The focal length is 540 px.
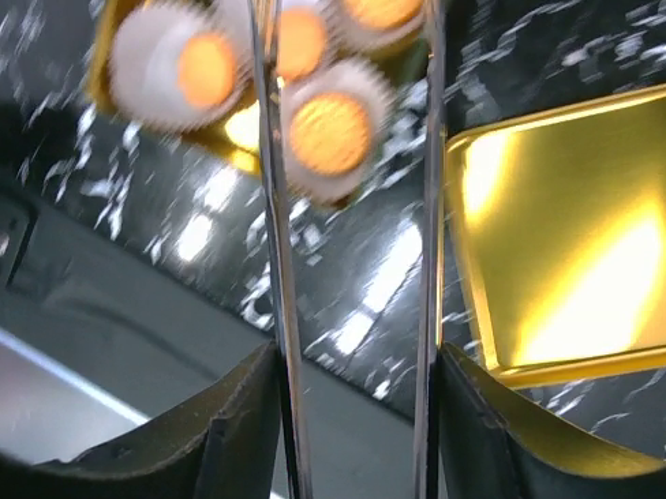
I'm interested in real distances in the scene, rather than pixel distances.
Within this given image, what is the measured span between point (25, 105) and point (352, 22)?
23.7cm

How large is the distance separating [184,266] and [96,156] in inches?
3.80

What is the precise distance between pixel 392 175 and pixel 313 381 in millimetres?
162

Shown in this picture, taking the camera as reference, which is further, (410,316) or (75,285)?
(75,285)

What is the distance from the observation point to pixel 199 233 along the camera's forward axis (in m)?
0.384

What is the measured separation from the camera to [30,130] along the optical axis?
0.388 meters

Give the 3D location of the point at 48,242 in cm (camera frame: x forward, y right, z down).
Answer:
(40.5, -21.0, -0.5)

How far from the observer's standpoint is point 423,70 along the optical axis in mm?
326

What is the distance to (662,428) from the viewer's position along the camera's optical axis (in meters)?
0.354

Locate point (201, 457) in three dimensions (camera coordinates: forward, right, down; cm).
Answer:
(7.6, -1.9, 3.0)

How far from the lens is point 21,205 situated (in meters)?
0.398

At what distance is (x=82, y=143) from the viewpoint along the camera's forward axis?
0.383 meters

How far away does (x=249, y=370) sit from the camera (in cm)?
11.9

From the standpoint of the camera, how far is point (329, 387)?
39.3 centimetres

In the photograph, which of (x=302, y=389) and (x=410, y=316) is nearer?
(x=410, y=316)

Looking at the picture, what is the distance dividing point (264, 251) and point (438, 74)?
16.3 centimetres

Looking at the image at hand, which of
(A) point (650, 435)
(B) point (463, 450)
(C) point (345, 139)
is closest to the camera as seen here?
(B) point (463, 450)

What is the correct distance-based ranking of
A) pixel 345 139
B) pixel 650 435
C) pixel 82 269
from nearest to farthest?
pixel 345 139 → pixel 650 435 → pixel 82 269

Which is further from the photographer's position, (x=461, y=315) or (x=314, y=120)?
(x=461, y=315)

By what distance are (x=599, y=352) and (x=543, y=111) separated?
0.165 meters

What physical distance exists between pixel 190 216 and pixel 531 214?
23.0cm

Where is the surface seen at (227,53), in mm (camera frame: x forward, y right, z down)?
(323, -61, -114)

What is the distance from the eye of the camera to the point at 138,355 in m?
0.414
